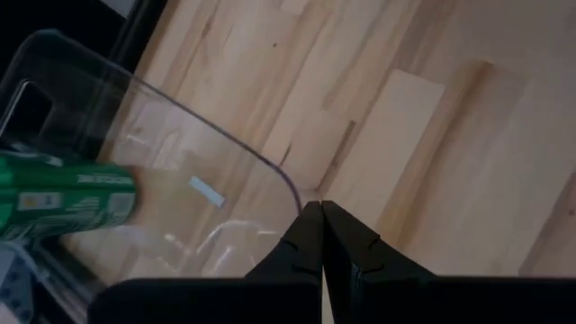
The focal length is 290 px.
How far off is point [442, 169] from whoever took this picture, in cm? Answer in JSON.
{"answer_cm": 21.4}
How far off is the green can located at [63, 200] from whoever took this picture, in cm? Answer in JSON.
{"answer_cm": 22.3}
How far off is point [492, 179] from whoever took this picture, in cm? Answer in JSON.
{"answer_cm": 20.3}
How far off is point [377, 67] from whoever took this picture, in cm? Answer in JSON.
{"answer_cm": 23.7}
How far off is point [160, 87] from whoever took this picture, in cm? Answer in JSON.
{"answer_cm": 30.5}
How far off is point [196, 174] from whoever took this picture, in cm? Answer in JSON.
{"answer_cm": 27.9}
